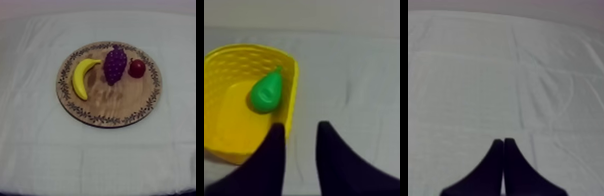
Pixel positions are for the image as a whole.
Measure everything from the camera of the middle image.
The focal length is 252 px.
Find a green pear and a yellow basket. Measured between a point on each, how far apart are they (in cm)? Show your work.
Green pear: at (266, 91), depth ≈ 51.4 cm
Yellow basket: at (210, 97), depth ≈ 51.1 cm
Difference across the image ≈ 12.3 cm
Depth difference = 51.4 - 51.1 = 0.3 cm
Distance = √(difference across the image² + depth difference²) = √(12.3² + 0.3²) = 12.3 cm
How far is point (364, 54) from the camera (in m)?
0.655
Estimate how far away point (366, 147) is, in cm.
50.0
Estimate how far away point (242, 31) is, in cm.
69.9
